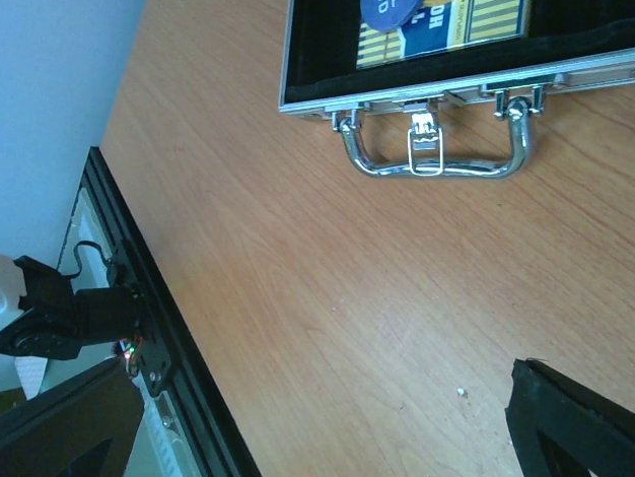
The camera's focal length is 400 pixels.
Euclidean distance the handle seen at (434, 163) to pixel (336, 217): 0.082 m
depth reading for the handle seen at (434, 163): 0.210 m
pixel (617, 172) range from camera: 0.166 m
pixel (124, 88) depth: 0.526 m
closest to lens, pixel (626, 245) or pixel (336, 217): pixel (626, 245)
pixel (482, 28) distance from viewpoint: 0.180 m
